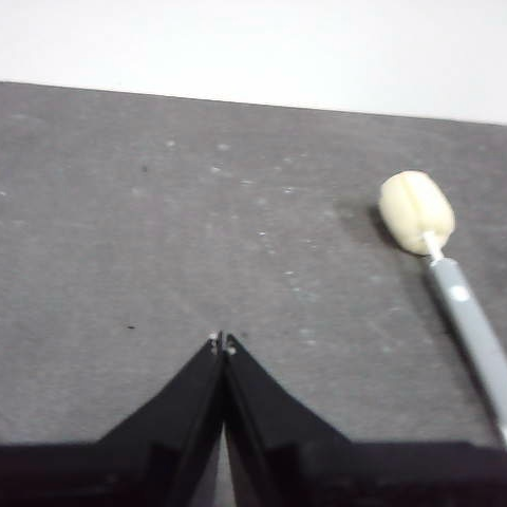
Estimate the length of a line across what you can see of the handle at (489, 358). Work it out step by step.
Real size ≈ 2.0 cm
Edges: (474, 366), (504, 352)
Size in the image = √((504 − 474)² + (366 − 352)²) = 33 px
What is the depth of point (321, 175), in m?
0.56
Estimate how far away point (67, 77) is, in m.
0.71
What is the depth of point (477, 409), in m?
0.28
